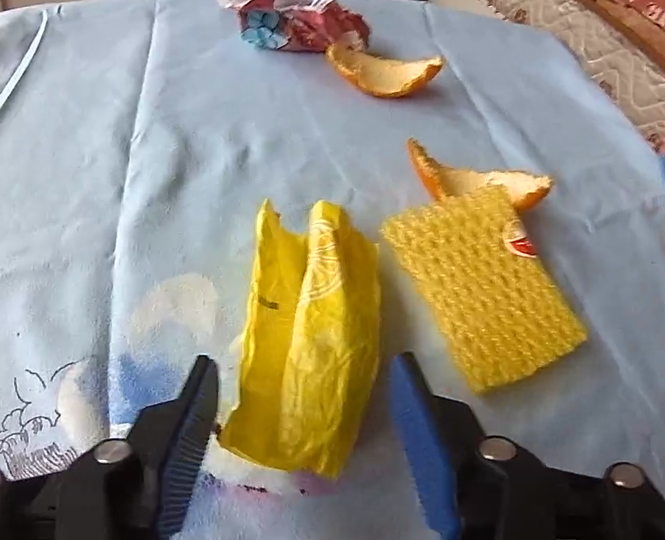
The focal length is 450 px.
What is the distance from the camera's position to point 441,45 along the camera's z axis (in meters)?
0.308

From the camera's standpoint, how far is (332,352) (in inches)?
4.95

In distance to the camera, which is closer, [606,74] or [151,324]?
[151,324]

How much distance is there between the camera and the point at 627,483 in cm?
6.5

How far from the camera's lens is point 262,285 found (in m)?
0.142

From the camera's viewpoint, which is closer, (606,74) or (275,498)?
(275,498)

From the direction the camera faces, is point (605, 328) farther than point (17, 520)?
Yes

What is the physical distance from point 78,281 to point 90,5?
241 mm

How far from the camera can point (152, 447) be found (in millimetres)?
78

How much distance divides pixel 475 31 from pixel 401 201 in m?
0.220

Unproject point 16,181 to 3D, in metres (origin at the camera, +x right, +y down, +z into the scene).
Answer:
(-0.150, -0.041, 0.175)

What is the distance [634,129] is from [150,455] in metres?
0.362

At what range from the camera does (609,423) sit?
5.97 inches

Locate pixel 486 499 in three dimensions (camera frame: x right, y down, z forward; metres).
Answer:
(0.029, 0.042, 0.072)

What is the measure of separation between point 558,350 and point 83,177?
0.214m

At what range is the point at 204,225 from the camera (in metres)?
0.179

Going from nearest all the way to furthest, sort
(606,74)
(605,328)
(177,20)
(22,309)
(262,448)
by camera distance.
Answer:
(262,448), (22,309), (605,328), (177,20), (606,74)

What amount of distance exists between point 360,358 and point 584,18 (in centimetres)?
91.7

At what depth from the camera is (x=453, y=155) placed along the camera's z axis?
0.232m

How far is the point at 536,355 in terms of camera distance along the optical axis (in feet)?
0.499

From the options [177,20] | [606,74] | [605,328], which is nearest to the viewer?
[605,328]

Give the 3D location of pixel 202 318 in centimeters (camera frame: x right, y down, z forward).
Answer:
(-4.6, 1.7, 15.6)

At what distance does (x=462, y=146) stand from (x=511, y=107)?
7.1 cm
